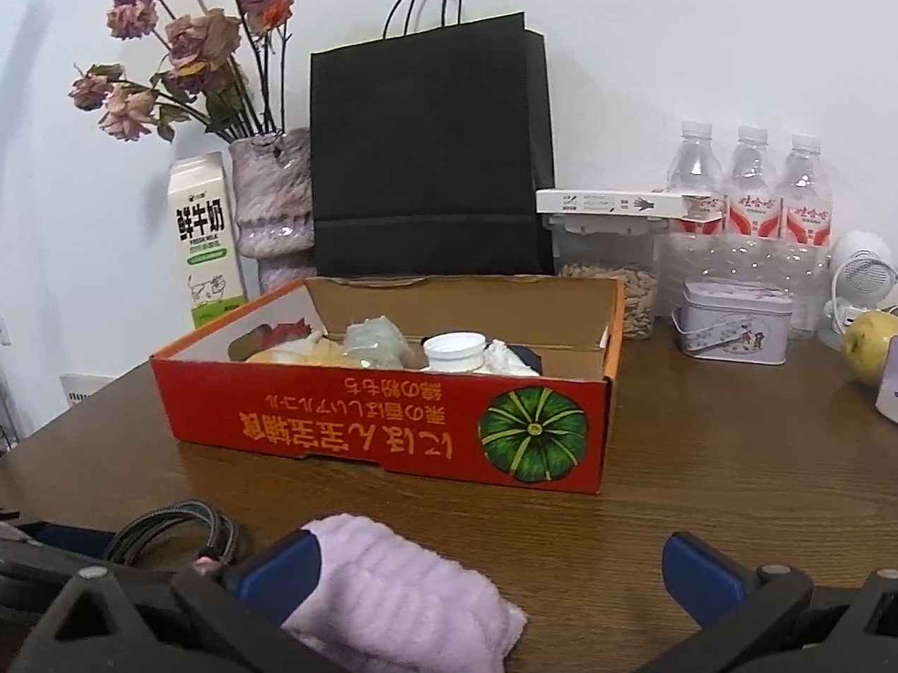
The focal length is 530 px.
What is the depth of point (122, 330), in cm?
87.0
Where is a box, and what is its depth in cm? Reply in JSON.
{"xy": [537, 432], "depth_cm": 27.8}
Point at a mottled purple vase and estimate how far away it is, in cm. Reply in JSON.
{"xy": [270, 164], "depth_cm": 50.9}
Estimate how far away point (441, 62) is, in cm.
43.0
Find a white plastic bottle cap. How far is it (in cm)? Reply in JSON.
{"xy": [458, 352], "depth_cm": 34.0}
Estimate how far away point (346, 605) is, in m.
0.164
